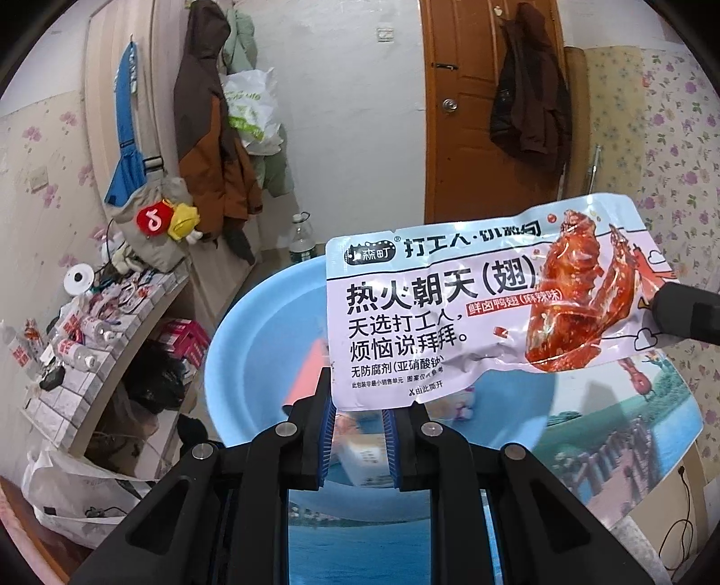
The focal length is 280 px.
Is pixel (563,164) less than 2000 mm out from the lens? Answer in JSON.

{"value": true}

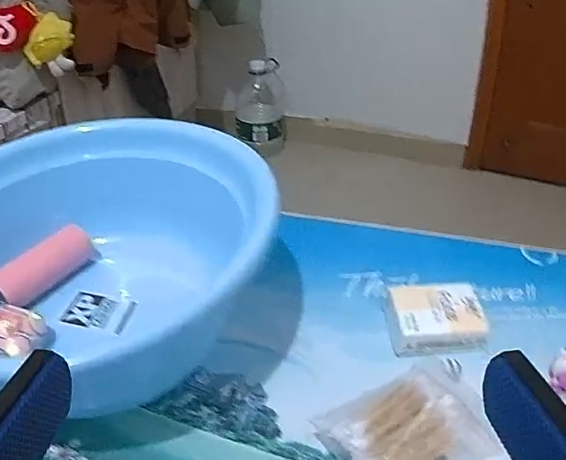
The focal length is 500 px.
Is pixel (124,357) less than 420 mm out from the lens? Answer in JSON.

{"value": true}

